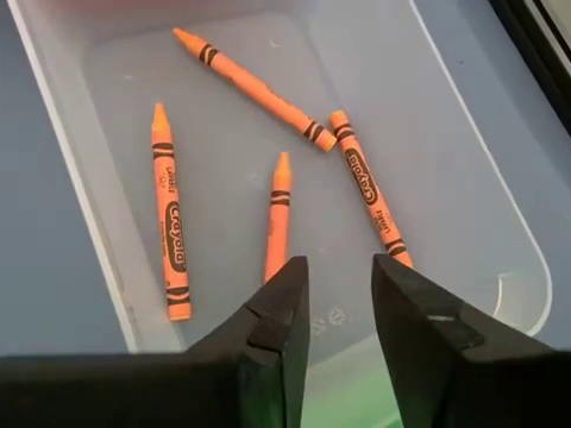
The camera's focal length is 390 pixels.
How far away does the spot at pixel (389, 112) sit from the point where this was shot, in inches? 7.3 in
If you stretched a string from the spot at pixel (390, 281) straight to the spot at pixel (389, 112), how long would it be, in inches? 4.8 in
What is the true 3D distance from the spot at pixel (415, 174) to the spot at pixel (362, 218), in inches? 1.3 in
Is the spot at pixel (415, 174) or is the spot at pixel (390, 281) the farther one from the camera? the spot at pixel (415, 174)
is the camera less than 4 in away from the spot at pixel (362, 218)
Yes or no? no
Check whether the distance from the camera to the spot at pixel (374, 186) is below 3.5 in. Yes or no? no
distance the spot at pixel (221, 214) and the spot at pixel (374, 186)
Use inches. 2.9 in
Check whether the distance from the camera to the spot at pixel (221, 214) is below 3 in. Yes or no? no
